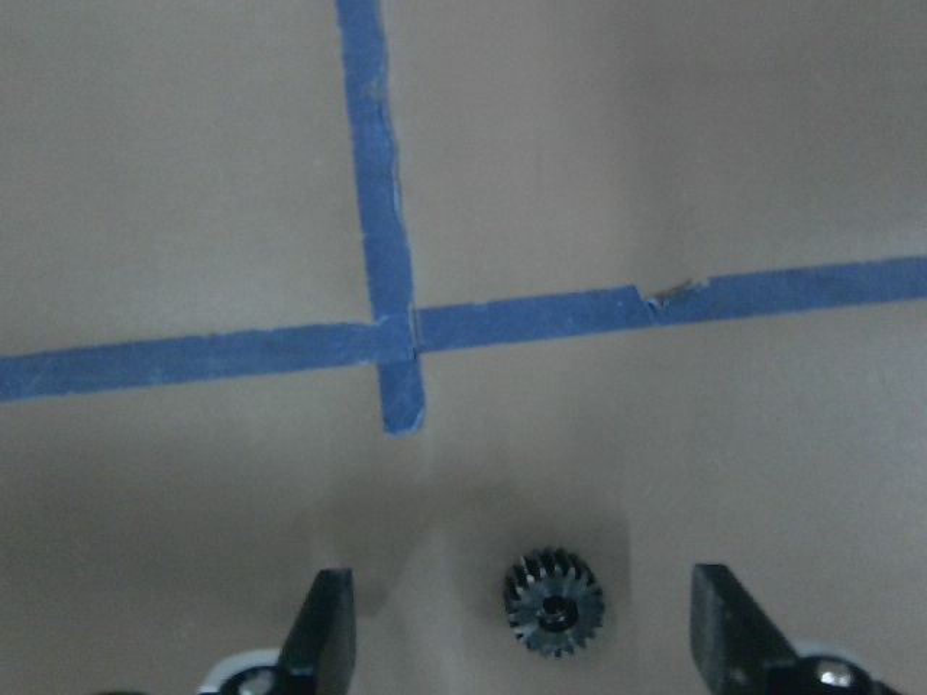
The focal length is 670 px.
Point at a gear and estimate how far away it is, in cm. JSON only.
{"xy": [552, 594], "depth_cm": 15.1}
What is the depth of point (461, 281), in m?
0.149
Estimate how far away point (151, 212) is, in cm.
14.3
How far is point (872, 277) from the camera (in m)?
0.155
